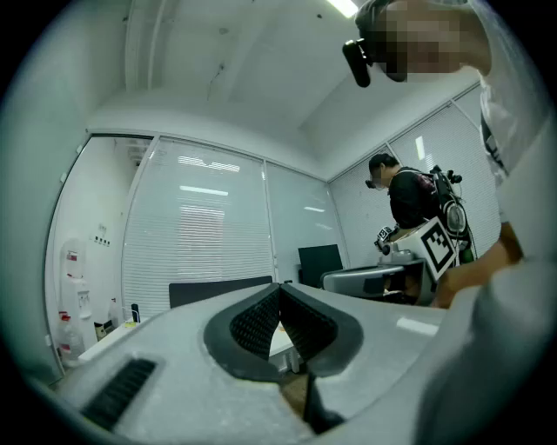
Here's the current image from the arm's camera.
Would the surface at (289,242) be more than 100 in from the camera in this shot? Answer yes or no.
no

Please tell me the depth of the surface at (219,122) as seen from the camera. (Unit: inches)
around 55.0 in

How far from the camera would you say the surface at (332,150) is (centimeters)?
around 213.4 cm

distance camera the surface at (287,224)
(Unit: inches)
around 57.4 in

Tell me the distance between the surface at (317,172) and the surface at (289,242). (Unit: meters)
around 1.463 m

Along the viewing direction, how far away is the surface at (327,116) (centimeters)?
around 214.4 cm

